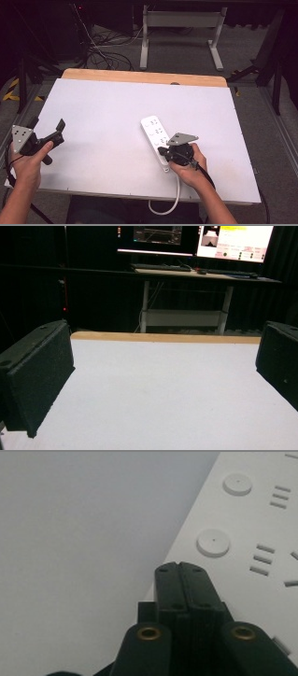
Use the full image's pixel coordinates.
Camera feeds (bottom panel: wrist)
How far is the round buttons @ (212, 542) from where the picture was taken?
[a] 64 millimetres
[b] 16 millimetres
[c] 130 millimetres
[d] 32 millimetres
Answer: c
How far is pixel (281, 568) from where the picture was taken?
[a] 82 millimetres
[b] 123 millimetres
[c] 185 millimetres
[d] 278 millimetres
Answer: b
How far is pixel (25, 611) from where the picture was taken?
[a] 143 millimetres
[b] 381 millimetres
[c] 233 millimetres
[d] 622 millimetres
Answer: a
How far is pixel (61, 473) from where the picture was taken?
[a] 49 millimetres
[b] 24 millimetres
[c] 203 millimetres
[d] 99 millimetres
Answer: c
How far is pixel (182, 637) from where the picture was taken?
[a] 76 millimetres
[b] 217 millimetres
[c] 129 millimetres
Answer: a
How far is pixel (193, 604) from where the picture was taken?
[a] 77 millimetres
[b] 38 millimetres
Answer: a
